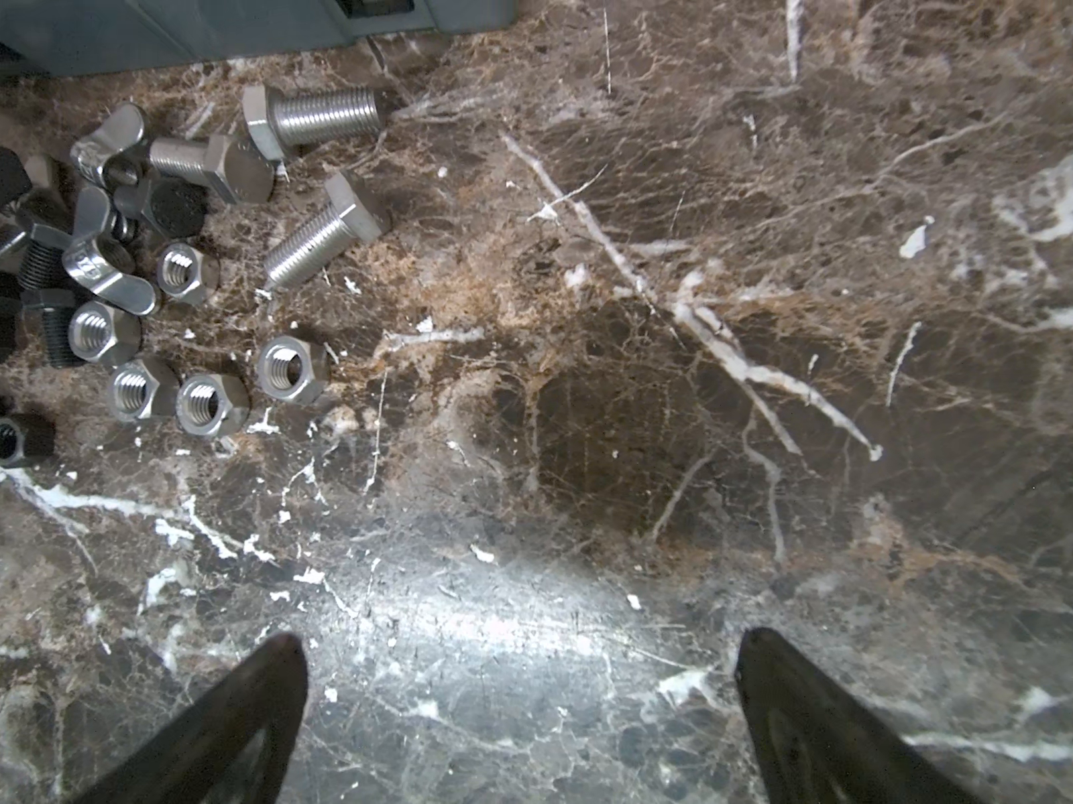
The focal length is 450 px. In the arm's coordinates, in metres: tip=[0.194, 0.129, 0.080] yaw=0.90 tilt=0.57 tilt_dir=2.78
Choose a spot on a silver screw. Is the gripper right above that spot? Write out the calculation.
Silver screw: at (312, 118)
Going straight down, the gripper lands at: (562, 562)
Gap right in the picture ≈ -0.096 m
Gap up in the picture ≈ 0.158 m
Picture right, in the arm's axes = (cos(yaw), sin(yaw)) = (cos(0.90), sin(0.90)) = (0.622, 0.783)
Picture up, in the arm's axes = (-sin(yaw), cos(yaw)) = (-0.783, 0.622)
Move = gap right · picture right + gap up · picture up = -0.096 · (0.622, 0.783) + 0.158 · (-0.783, 0.622) = (-0.183, 0.023) m
Goal = tip + move = (0.194, 0.129) + (-0.183, 0.023) = (0.011, 0.152) m
Length of the move = √((-0.183)² + 0.023²) = 0.184 m
Lined up (within 0.02 m)? 0.184 ≥ 0.02, so no
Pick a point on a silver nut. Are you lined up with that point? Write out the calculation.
Silver nut: at (213, 406)
Going straight down, the gripper lands at: (562, 562)
Gap right in the picture ≈ -0.153 m
Gap up in the picture ≈ 0.055 m
Picture right, in the arm's axes = (cos(yaw), sin(yaw)) = (cos(0.90), sin(0.90)) = (0.622, 0.783)
Picture up, in the arm's axes = (-sin(yaw), cos(yaw)) = (-0.783, 0.622)
Move = gap right · picture right + gap up · picture up = -0.153 · (0.622, 0.783) + 0.055 · (-0.783, 0.622) = (-0.138, -0.086) m
Goal = tip + move = (0.194, 0.129) + (-0.138, -0.086) = (0.056, 0.043) m
Length of the move = √((-0.138)² + (-0.086)²) = 0.163 m
Lined up (within 0.02 m)? 0.163 ≥ 0.02, so no
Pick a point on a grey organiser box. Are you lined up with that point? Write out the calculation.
Grey organiser box: at (133, 37)
Going straight down, the gripper lands at: (562, 562)
Gap right in the picture ≈ -0.177 m
Gap up in the picture ≈ 0.198 m
Picture right, in the arm's axes = (cos(yaw), sin(yaw)) = (cos(0.90), sin(0.90)) = (0.622, 0.783)
Picture up, in the arm's axes = (-sin(yaw), cos(yaw)) = (-0.783, 0.622)
Move = gap right · picture right + gap up · picture up = -0.177 · (0.622, 0.783) + 0.198 · (-0.783, 0.622) = (-0.265, -0.015) m
Goal = tip + move = (0.194, 0.129) + (-0.265, -0.015) = (-0.071, 0.114) m
Length of the move = √((-0.265)² + (-0.015)²) = 0.265 m
Lined up (within 0.02 m)? 0.265 ≥ 0.02, so no
